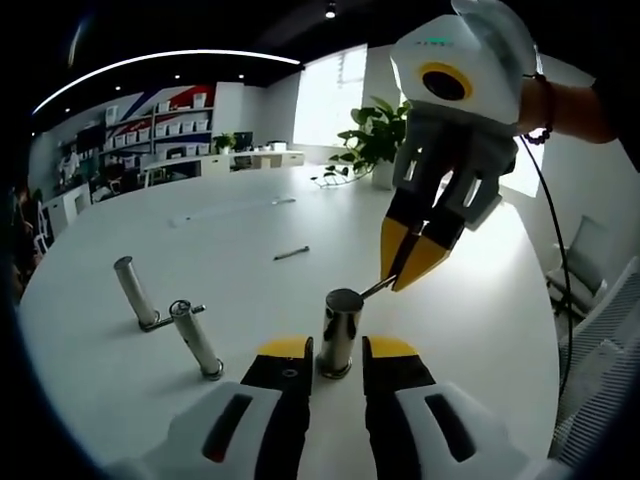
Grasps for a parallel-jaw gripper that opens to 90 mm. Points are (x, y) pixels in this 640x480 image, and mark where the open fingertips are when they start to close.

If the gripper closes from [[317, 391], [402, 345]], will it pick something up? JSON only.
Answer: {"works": false, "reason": "slips"}

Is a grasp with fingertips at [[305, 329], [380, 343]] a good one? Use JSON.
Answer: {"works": true}

